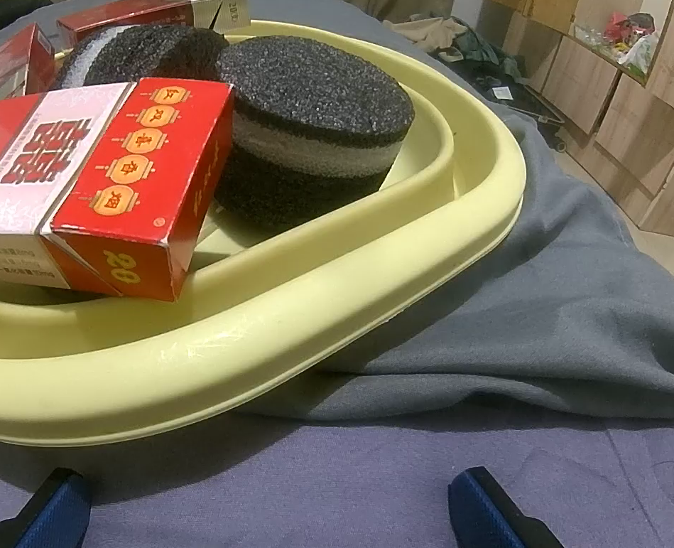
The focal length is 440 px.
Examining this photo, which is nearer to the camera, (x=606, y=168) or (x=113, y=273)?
(x=113, y=273)

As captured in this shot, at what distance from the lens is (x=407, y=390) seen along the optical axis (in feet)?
0.385

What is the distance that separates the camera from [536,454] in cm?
12.0

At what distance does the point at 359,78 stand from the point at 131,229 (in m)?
0.092

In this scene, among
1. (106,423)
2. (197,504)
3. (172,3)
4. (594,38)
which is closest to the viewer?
(106,423)

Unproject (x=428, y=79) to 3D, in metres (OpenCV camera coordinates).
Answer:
(0.044, -0.090, 0.191)

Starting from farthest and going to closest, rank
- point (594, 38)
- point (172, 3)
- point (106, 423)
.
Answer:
1. point (594, 38)
2. point (172, 3)
3. point (106, 423)

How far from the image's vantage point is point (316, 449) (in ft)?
0.366

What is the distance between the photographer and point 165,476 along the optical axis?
0.326ft

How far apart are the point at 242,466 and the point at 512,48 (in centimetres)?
220.3

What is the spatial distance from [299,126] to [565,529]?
13.4 centimetres

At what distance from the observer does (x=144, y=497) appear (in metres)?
0.094

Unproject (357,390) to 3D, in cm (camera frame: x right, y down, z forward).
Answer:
(0.6, 3.1, 11.7)

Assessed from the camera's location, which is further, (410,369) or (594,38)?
(594,38)

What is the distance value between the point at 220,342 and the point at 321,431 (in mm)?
52

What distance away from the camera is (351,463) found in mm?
111

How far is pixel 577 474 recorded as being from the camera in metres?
0.116

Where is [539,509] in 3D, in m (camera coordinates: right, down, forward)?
(0.061, 0.063, 0.106)

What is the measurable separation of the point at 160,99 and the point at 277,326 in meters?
0.060

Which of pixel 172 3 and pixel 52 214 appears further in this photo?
pixel 172 3

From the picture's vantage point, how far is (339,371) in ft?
0.391

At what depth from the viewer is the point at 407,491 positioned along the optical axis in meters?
0.108

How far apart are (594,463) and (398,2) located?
2.299m
